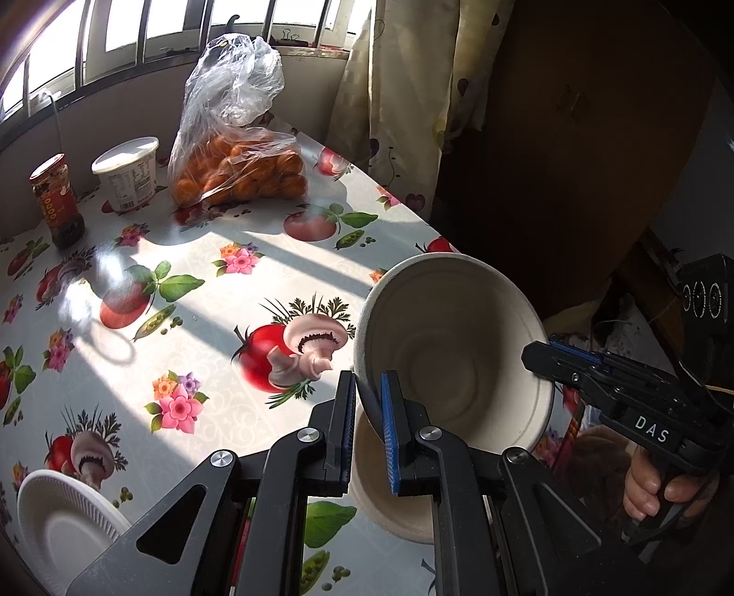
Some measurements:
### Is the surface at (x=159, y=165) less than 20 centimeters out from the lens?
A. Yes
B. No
B.

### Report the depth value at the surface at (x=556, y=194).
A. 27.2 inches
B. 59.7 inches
A.

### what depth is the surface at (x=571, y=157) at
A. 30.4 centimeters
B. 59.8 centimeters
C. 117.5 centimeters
B.

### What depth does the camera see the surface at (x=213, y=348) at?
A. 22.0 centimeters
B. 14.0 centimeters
A.

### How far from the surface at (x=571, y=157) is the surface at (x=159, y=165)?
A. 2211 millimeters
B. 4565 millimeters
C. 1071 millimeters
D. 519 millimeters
C.

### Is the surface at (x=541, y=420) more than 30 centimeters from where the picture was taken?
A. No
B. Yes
A.

